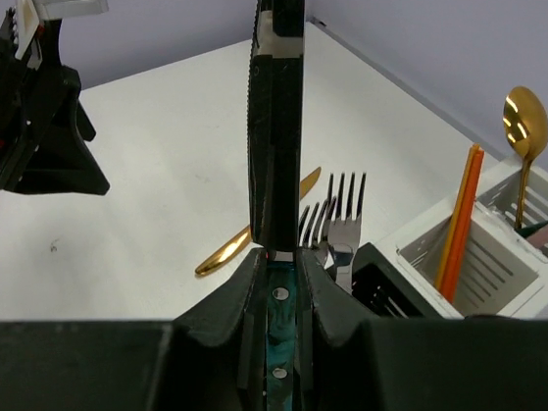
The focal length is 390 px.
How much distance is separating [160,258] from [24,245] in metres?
0.16

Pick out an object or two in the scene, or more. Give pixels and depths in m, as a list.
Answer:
- black bin [388, 288]: 0.277 m
- white bins [479, 274]: 0.323 m
- orange utensil [458, 226]: 0.305 m
- gold spoon [524, 127]: 0.340 m
- teal-handled knife [276, 118]: 0.115 m

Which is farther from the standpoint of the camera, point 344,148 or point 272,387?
point 344,148

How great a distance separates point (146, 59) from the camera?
2.238 feet

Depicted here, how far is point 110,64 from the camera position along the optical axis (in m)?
0.65

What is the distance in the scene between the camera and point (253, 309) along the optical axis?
9.0 centimetres

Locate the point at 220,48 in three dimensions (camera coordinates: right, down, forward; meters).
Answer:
(-0.099, -0.288, 0.708)

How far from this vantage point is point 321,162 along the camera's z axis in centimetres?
52.7

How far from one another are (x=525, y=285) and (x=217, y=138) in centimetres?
41.2

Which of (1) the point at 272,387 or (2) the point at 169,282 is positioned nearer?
(1) the point at 272,387

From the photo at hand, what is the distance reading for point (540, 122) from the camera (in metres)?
0.34

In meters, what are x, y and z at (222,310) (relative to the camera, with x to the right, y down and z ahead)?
(-0.011, 0.023, 0.085)

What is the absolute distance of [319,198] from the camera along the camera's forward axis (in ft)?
1.60

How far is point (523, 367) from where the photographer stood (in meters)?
0.03

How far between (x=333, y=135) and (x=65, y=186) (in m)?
0.37

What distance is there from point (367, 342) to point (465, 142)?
0.59m

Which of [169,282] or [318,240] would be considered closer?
[318,240]

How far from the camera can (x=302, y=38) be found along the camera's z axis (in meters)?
0.11
